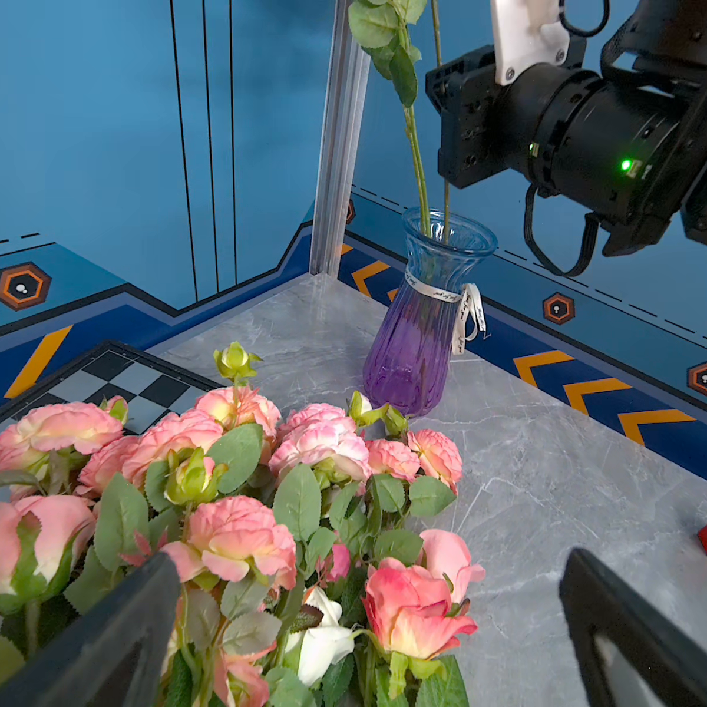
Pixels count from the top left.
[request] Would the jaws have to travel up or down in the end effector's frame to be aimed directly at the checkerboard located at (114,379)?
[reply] down
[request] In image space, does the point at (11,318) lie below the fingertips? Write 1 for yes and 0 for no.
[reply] 0
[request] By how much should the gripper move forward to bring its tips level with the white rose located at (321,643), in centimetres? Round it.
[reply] 8 centimetres
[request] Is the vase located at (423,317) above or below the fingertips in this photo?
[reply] above
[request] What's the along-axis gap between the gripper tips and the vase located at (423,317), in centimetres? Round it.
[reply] 33 centimetres
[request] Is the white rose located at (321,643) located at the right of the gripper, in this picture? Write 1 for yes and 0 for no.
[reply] 0
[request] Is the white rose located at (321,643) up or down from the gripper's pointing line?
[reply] down
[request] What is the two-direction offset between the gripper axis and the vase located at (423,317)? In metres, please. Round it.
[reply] right 0.05 metres, then down 0.08 metres
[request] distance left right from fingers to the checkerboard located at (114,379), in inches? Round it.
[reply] left 11 inches
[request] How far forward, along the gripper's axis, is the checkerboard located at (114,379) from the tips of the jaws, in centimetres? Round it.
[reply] 29 centimetres
